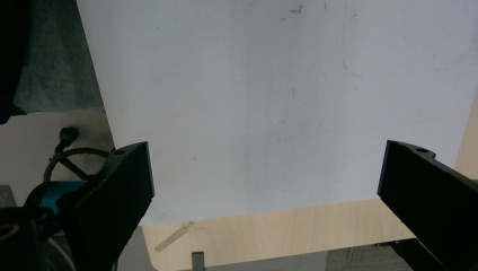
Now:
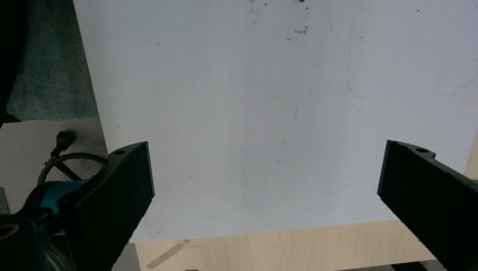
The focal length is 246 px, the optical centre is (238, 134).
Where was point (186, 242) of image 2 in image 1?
[191, 224]
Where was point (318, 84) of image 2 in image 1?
[314, 63]
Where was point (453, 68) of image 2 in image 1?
[447, 43]
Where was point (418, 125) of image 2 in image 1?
[414, 101]
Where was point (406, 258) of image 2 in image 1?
[406, 234]
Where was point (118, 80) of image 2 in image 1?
[121, 66]
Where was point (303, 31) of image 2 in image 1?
[298, 10]
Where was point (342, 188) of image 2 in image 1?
[341, 165]
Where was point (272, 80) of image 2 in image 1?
[269, 61]
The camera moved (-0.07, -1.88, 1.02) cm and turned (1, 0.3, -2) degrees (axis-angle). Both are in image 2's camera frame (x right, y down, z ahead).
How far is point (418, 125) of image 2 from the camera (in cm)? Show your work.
In image 1: (414, 101)
Lens distortion: small
Corrected for the turn = (414, 101) rotated by (-1, -0.3, 2) degrees = (413, 112)
Parallax in y = 112 - 125 = -13 px
Pixels from centre = 112 - 134 = -22 px
Depth = (focal length * move down - pixels from centre * move ahead) / parallax = (246 * (-1.88) - (-22) * 1.02) / (-13) = (-462.48 - (-22.44)) / (-13) = -440.04 / (-13) = 33.8 cm
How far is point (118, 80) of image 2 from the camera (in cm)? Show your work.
In image 1: (121, 66)
Lens distortion: small
Corrected for the turn = (121, 66) rotated by (-1, -0.3, 2) degrees = (122, 66)
Parallax in y = 66 - 80 = -14 px
Pixels from centre = 66 - 134 = -68 px
Depth = (focal length * move down - pixels from centre * move ahead) / parallax = (246 * (-1.88) - (-68) * 1.02) / (-14) = (-462.48 - (-69.36)) / (-14) = -393.12 / (-14) = 28.1 cm
